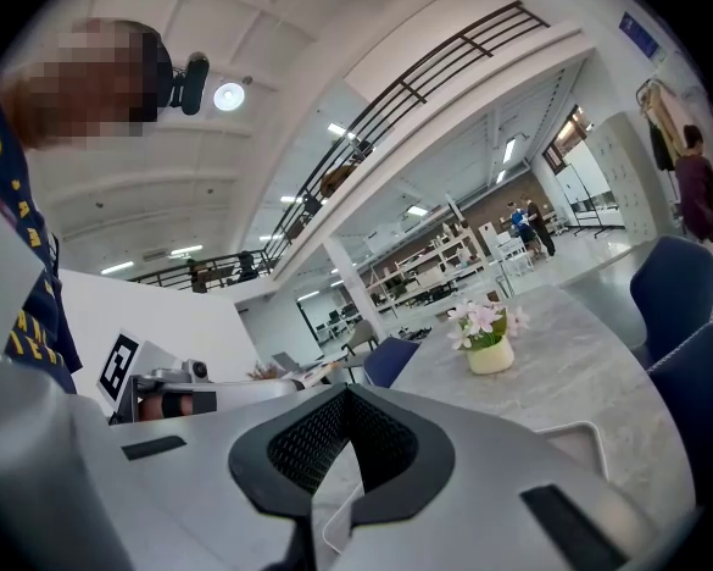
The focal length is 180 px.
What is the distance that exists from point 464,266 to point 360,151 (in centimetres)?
253.8

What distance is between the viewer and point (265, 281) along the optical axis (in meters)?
4.52

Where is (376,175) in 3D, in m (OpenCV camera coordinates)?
(0.298, -1.641, 2.542)

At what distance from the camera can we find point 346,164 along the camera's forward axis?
3193 millimetres

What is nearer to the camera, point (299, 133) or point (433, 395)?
point (433, 395)

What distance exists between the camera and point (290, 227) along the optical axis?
430.0 centimetres

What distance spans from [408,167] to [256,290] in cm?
417.9

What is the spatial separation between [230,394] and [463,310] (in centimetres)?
50.3

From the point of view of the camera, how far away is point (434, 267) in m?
2.55

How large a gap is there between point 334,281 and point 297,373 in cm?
376.1

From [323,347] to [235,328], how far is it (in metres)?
2.70

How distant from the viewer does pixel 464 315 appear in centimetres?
42.9

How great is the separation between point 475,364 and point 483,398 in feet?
0.35

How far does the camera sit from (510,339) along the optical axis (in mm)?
479

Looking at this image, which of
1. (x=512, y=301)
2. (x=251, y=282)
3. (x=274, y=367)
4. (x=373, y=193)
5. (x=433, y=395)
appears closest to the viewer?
(x=433, y=395)

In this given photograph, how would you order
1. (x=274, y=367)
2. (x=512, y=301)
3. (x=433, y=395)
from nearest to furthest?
(x=433, y=395) → (x=512, y=301) → (x=274, y=367)

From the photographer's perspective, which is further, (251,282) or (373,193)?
(251,282)

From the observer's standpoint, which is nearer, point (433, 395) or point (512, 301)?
point (433, 395)

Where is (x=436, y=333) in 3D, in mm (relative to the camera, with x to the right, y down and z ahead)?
(411, 241, 884)

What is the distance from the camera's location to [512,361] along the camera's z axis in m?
0.38

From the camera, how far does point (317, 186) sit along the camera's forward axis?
3641mm

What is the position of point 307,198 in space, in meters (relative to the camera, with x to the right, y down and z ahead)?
(-1.044, -1.910, 3.768)

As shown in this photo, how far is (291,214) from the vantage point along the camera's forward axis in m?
4.26
